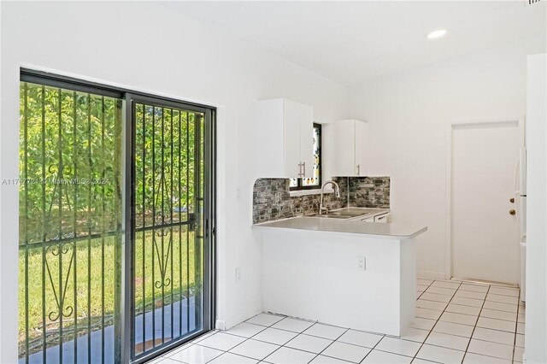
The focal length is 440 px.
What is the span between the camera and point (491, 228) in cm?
536

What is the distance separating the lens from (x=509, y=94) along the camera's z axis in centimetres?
513

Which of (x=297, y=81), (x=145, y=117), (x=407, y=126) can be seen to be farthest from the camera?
(x=407, y=126)

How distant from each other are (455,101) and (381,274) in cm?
289

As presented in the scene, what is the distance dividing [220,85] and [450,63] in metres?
3.25

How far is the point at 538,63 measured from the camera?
2.87 m

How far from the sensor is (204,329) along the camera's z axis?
12.2 ft

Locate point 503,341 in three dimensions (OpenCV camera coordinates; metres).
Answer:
(1.81, 1.25, 3.45)

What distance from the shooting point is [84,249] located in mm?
2756

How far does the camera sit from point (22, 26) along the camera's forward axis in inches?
88.7

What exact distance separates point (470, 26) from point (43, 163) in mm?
4070

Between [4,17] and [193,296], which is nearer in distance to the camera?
[4,17]

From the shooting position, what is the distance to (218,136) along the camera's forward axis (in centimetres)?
377

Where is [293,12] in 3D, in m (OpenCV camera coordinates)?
(0.16, -1.34, 3.47)

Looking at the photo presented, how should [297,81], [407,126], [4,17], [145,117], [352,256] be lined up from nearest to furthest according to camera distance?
[4,17] → [145,117] → [352,256] → [297,81] → [407,126]

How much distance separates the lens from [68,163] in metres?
2.64

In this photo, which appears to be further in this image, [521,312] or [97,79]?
[521,312]

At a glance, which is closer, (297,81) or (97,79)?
(97,79)

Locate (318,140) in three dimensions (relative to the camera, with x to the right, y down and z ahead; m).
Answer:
(0.57, -0.53, 5.60)

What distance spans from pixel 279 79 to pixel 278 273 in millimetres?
1942

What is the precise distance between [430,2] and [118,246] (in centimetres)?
312

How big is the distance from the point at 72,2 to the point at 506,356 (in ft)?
12.1

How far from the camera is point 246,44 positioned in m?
4.01
